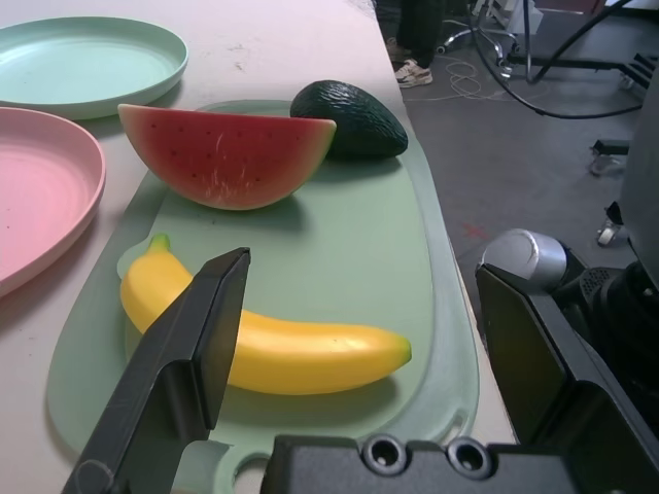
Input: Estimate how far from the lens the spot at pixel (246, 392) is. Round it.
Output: 20 cm.
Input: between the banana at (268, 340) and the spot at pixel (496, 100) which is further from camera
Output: The spot at pixel (496, 100).
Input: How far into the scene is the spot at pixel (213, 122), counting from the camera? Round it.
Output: 25 cm.
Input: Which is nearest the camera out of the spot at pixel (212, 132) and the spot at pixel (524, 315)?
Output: The spot at pixel (524, 315).
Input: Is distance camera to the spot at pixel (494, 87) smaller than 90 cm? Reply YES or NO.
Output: NO.
